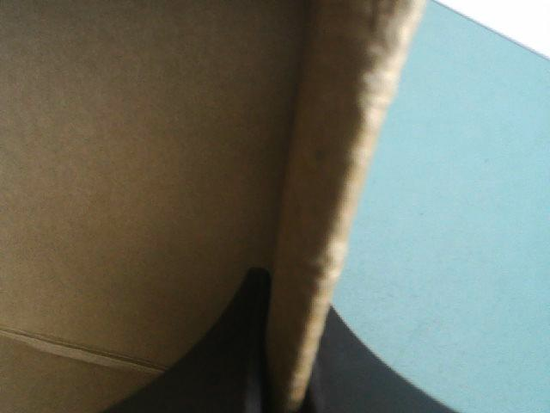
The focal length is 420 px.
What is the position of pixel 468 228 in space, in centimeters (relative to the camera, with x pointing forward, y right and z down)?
(36.7, 16.7, 3.6)

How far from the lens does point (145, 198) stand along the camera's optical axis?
0.522 ft

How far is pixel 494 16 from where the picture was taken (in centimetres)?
42.3

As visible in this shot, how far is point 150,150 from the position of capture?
154 mm

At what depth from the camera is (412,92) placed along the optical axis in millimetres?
386

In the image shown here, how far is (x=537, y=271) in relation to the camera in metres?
0.371

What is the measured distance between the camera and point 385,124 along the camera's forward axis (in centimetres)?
37.4

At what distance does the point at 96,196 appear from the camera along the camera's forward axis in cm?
16.0

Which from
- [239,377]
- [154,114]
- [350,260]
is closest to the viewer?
[239,377]

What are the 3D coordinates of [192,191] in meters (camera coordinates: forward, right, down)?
(0.158, -0.030, 0.002)

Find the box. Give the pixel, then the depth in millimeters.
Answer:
[130, 128], 152 millimeters

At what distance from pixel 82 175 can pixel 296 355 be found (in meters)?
0.116

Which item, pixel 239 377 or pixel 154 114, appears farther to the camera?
pixel 154 114

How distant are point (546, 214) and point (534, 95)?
115 mm

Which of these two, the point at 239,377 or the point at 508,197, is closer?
the point at 239,377

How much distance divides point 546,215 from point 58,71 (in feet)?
1.318

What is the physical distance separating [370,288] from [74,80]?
0.881 feet

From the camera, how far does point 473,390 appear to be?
0.338 metres
